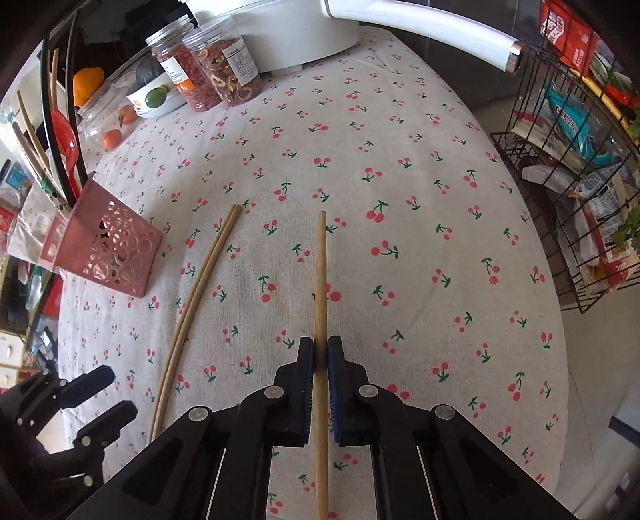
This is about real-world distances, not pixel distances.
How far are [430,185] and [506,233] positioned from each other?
67 millimetres

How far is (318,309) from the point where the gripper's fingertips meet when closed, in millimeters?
22

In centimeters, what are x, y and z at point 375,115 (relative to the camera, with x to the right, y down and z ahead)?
(4.9, -15.5, 18.8)

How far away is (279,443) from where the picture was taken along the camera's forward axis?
6.4cm

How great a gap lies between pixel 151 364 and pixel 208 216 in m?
0.135

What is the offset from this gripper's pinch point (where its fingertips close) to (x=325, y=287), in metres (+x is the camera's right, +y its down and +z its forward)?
(0.001, -0.033, 0.012)

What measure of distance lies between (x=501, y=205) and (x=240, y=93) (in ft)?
0.967

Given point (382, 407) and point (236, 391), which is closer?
point (382, 407)

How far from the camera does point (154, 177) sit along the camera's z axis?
22.4 centimetres

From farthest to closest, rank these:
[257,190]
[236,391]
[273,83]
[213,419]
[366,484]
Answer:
[273,83]
[257,190]
[236,391]
[366,484]
[213,419]

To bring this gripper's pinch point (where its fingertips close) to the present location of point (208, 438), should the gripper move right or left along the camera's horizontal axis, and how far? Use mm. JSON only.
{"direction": "left", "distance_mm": 35}

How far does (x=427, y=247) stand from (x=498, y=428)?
5.04 inches

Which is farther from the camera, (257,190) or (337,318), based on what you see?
(257,190)

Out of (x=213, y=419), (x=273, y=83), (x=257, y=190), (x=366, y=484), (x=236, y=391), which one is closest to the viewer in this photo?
(x=213, y=419)

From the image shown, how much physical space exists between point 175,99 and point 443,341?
1.413ft

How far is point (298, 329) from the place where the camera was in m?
0.149

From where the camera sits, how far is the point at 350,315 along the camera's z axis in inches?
5.75

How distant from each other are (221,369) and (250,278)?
6.7 centimetres

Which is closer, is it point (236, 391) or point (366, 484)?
point (366, 484)

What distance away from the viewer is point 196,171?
0.209 metres

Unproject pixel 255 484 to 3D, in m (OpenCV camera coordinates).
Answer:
(-0.015, 0.047, 0.041)

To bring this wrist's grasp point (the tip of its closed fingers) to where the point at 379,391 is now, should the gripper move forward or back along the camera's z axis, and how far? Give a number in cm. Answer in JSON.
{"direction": "back", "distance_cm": 5.2}

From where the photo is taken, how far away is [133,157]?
252mm

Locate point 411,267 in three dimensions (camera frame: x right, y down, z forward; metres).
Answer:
(0.056, -0.009, 0.146)

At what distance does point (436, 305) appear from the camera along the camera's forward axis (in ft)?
0.449

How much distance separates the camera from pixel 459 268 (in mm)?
139

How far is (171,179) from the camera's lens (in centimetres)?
21.5
